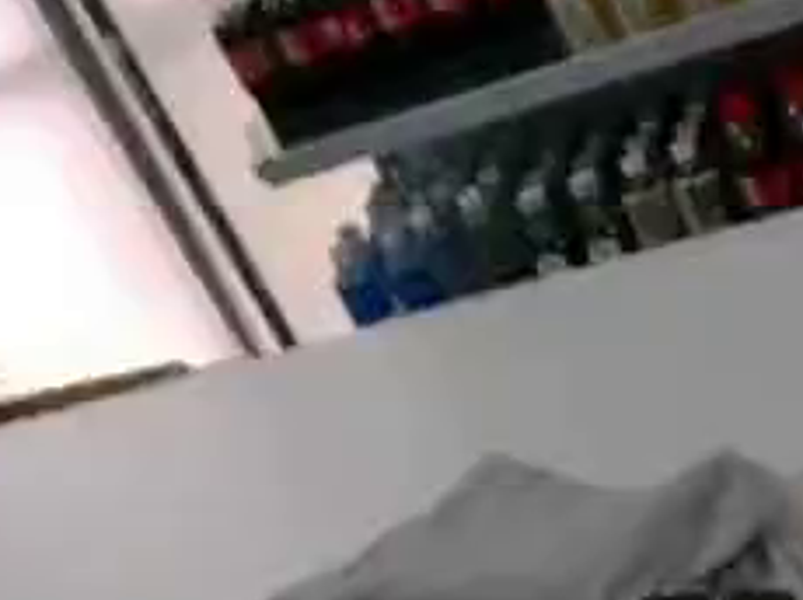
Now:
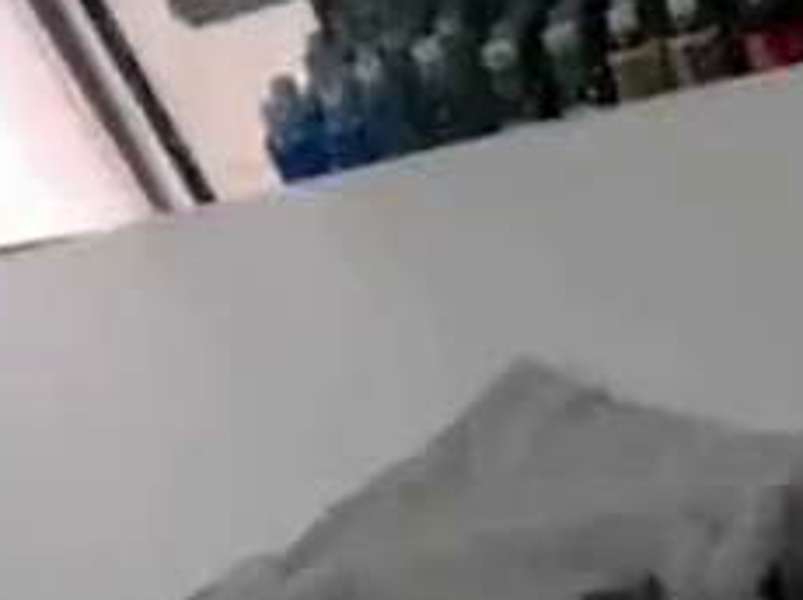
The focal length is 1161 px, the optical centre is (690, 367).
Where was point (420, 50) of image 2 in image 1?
[464, 198]
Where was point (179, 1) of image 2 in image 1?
[261, 167]
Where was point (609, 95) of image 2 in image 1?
[627, 233]
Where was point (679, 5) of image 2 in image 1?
[682, 152]
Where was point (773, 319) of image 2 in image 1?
[648, 417]
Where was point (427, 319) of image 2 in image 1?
[435, 426]
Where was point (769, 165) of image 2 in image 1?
[667, 312]
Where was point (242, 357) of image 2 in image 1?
[313, 456]
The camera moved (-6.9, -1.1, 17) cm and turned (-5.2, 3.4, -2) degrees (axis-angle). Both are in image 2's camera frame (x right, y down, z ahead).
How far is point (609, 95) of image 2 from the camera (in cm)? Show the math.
Match in image 1: (627, 233)
Lens distortion: small
Corrected for the turn = (627, 233) rotated by (5.2, -3.4, 2) degrees = (563, 120)
Shift in x = 563 - 609 = -46 px
Pixels from centre = 563 - 690 = -127 px
Depth = (focal length × move right - pixels from centre × move ahead) / shift = (1161 × (-6.9) - (-127) × 17) / (-46) = (-8010.9 - (-2159)) / (-46) = -5851.9 / (-46) = 127.2 cm
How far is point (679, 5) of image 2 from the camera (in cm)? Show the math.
Match in image 1: (682, 152)
Lens distortion: small
Corrected for the turn = (682, 152) rotated by (5.2, -3.4, 2) degrees = (622, 39)
Shift in x = 622 - 679 = -57 px
Pixels from centre = 622 - 690 = -68 px
Depth = (focal length × move right - pixels from centre × move ahead) / shift = (1161 × (-6.9) - (-68) × 17) / (-57) = (-8010.9 - (-1156)) / (-57) = -6854.9 / (-57) = 120.3 cm
